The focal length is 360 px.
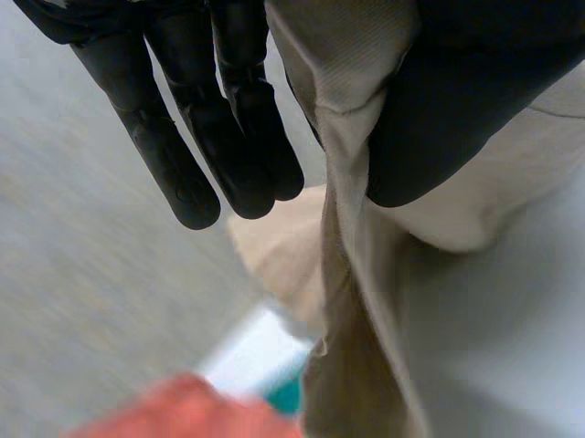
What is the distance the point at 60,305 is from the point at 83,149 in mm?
238

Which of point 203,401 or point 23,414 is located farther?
point 23,414

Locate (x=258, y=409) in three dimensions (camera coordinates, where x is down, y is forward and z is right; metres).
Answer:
(0.156, 0.297, -0.029)

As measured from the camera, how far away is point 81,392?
530 millimetres

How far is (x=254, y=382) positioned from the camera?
414mm

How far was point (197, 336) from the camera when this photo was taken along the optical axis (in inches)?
22.96

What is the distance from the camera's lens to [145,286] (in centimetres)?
56.4

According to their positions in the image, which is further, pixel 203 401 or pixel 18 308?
pixel 18 308

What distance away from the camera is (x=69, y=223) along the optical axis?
0.537 metres

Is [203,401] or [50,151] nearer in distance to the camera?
[203,401]

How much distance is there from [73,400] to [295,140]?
54.4 centimetres

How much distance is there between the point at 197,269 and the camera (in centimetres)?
58.9

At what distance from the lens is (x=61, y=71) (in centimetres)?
54.5

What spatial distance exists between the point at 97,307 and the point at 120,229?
0.405 ft

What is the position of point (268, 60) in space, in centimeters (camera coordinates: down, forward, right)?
(-29.1, 64.2, -4.5)

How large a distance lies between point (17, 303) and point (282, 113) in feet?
1.672

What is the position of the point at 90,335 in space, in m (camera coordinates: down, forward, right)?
(0.171, 0.537, -0.307)

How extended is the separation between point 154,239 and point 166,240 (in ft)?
0.064

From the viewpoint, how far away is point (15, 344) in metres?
0.509

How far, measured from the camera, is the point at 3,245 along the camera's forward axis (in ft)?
1.674

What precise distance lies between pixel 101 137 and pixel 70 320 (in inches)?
11.16
